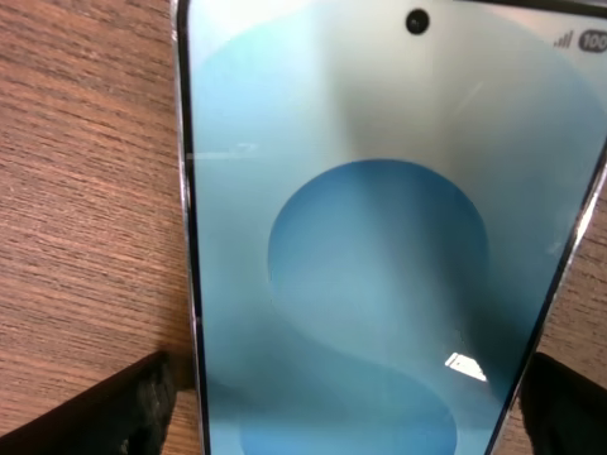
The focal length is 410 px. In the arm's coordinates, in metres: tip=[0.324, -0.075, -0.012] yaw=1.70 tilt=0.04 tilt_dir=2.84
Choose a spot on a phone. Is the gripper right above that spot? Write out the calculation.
Phone: at (400, 124)
Spot straight below the gripper: (348, 373)
Error right in the image ≈ 0.008 m
Error up in the image ≈ 0.057 m
Image right, in the arm's axes = (cos(yaw), sin(yaw)) = (cos(1.70), sin(1.70)) = (-0.129, 0.992)
Image up, in the arm's axes = (-sin(yaw), cos(yaw)) = (-0.992, -0.129)
Move = error right × image right + error up × image up = 0.008 × (-0.129, 0.992) + 0.057 × (-0.992, -0.129) = (-0.058, 0.001) m
New position = tip + move = (0.324, -0.075) + (-0.058, 0.001) = (0.266, -0.074) m
Distance to move = √((-0.058)² + 0.001²) = 0.058 m
Lined up (within 0.02 m)? 0.058 ≥ 0.02, so no
